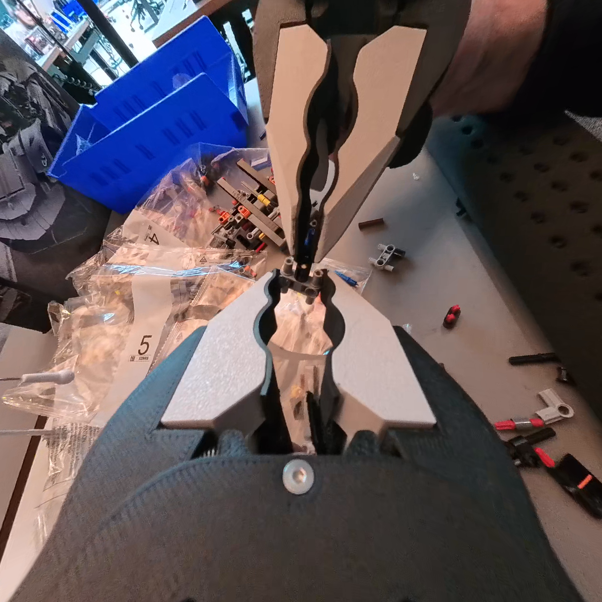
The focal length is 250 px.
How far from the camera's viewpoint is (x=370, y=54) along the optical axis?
4.21 inches

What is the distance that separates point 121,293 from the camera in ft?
0.96

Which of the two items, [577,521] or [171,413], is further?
[577,521]

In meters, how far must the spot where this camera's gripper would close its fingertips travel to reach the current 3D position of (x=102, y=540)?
0.13

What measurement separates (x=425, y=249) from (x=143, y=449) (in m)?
0.23

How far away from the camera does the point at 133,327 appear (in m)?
0.27

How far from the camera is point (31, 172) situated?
0.37 metres

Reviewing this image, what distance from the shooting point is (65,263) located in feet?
1.25

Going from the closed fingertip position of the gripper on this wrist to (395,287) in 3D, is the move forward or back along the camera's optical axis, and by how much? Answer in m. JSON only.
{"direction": "forward", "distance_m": 0.064}

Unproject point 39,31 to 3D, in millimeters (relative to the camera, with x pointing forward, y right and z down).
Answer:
(1980, -2053, -2115)

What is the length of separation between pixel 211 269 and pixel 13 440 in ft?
1.10

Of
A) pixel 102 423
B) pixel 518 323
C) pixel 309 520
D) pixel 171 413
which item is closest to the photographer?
pixel 309 520

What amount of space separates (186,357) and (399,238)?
213 millimetres

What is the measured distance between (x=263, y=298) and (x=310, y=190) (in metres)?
0.23

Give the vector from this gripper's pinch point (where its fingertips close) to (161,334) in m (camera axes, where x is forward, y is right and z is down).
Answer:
(0.102, -0.141, 0.049)

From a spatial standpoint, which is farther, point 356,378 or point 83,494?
point 356,378

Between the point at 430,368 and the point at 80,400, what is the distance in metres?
0.30

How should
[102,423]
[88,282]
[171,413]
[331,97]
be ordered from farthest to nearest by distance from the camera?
1. [88,282]
2. [102,423]
3. [331,97]
4. [171,413]

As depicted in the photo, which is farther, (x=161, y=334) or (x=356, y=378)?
(x=161, y=334)

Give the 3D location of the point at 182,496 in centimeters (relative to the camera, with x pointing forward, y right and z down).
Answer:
(4.6, -2.2, 3.6)

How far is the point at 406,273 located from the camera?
218 millimetres

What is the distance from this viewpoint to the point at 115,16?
3781 mm

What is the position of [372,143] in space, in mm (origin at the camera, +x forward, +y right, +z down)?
(109, 31, -68)

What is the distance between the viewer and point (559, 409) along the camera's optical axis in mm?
147

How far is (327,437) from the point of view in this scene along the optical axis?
0.597 ft

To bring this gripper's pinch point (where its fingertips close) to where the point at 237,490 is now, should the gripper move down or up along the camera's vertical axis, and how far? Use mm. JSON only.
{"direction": "down", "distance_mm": 51}

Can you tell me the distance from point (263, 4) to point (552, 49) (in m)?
0.21
